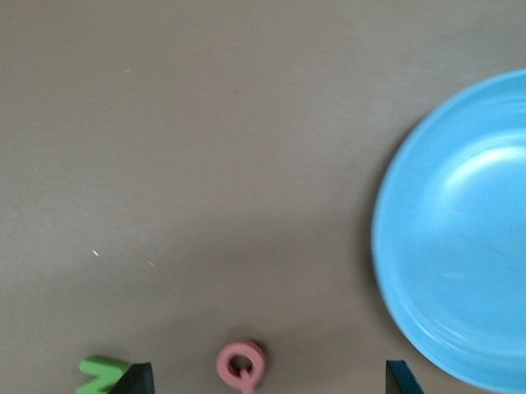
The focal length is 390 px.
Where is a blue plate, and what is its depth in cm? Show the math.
Position in the image: (516, 236)
Opposite edges: (494, 77), (494, 391)
Size in pixels = 391 − 77 = 314 px
Actual size ≈ 19.3 cm
Distance from the camera = focal length × actual size ÷ size in pixels = 390 × 19.3 ÷ 314 = 24.0 cm
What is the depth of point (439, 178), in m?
0.252
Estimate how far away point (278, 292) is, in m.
0.272
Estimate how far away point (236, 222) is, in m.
0.268
